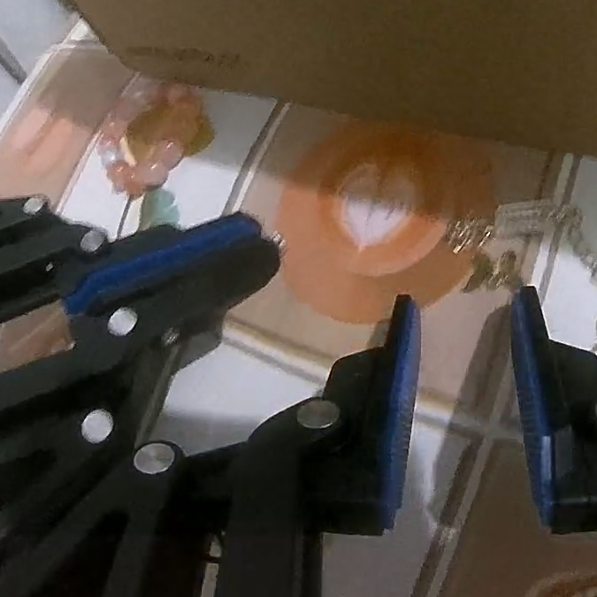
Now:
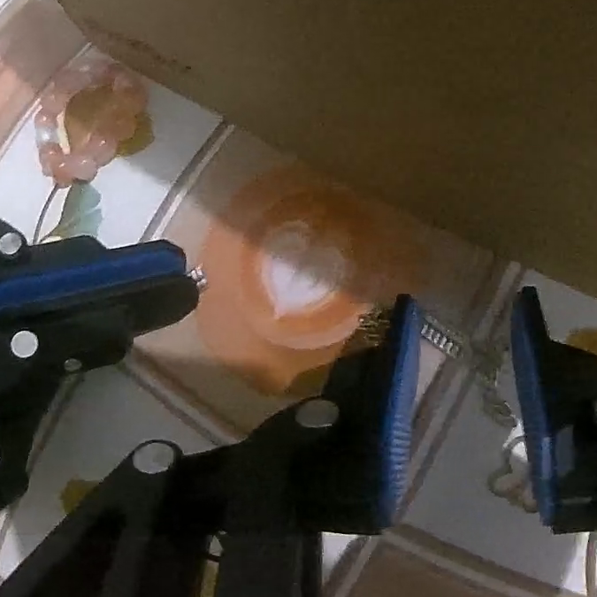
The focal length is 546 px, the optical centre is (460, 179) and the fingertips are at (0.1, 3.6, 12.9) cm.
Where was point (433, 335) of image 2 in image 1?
[510, 232]
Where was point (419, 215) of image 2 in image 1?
[472, 133]
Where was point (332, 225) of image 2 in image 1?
[396, 161]
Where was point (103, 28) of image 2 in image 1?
[150, 49]
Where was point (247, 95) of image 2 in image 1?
[296, 65]
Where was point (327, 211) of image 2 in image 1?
[390, 151]
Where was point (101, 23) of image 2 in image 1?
[147, 45]
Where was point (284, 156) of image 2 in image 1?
[339, 118]
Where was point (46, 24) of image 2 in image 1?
[90, 71]
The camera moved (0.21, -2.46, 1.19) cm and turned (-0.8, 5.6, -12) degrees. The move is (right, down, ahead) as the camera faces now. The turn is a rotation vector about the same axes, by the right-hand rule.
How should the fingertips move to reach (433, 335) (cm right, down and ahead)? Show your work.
In image 1: (510, 232)
Lens distortion: small
With the camera's turn undone = (510, 232) rotated by (0.8, -5.6, 12) degrees = (446, 228)
Parallax in y = 228 - 335 = -107 px
Pixels from centre = 228 - 179 = 49 px
Depth = (focal length × move down - pixels from centre × move ahead) / parallax = (546 × (-2.46) - 49 × 1.19) / (-107) = (-1343.16 - 58.31) / (-107) = -1401.47 / (-107) = 13.1 cm
Right of the camera ≈ -0.7 cm
Down from the camera ≈ 3.9 cm
Offset = (right, down, depth) - fingertips = (-0.7, 3.9, 13.1) - (0.1, 3.6, 12.9) = (-0.8, 0.3, 0.2) cm
Between the fingers? yes
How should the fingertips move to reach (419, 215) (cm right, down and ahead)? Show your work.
In image 1: (472, 133)
Lens distortion: small
With the camera's turn undone = (472, 133) rotated by (0.8, -5.6, 12) degrees = (429, 123)
Parallax in y = 123 - 215 = -92 px
Pixels from centre = 123 - 179 = -56 px
Depth = (focal length × move down - pixels from centre × move ahead) / parallax = (546 × (-2.46) - (-56) × 1.19) / (-92) = (-1343.16 - (-66.64)) / (-92) = -1276.52 / (-92) = 13.9 cm
Right of the camera = (x - centre x) × depth / focal length = (419 - 460) × 13.9 / 546 = -1.0 cm
Down from the camera = (y - centre y) × depth / focal length = (215 - 179) × 13.9 / 546 = 0.9 cm
Offset = (right, down, depth) - fingertips = (-1.0, 0.9, 13.9) - (0.1, 3.6, 12.9) = (-1.1, -2.7, 1.0) cm
Between the fingers? no
